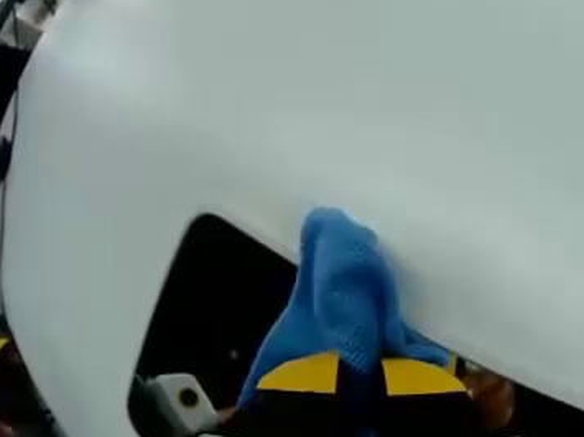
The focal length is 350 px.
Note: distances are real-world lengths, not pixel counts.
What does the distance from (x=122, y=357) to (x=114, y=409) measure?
51 millimetres

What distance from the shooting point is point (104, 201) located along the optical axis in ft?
0.746

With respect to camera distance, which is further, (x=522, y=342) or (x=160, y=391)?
(x=160, y=391)

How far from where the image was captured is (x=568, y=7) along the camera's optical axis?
0.110m

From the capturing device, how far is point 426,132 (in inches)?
5.41

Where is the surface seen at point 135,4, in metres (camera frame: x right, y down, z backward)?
(-0.163, -0.203, -0.268)

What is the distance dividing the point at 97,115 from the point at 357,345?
0.269m

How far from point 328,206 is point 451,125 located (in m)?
0.065

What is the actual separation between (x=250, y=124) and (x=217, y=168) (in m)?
0.029

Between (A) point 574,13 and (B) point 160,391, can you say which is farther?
(B) point 160,391

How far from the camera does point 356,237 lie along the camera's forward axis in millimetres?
114

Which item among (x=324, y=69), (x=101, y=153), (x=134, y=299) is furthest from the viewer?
(x=101, y=153)

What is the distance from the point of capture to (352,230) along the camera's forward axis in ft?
0.379

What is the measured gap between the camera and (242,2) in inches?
7.85

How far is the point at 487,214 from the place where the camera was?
0.122m

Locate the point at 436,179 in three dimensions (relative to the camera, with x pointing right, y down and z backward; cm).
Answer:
(5.9, -1.6, -13.3)

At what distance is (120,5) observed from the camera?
28.4 cm

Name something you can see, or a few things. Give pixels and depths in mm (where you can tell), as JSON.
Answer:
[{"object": "cleaning cloth", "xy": [334, 289], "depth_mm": 111}, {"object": "mirror", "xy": [204, 306]}]
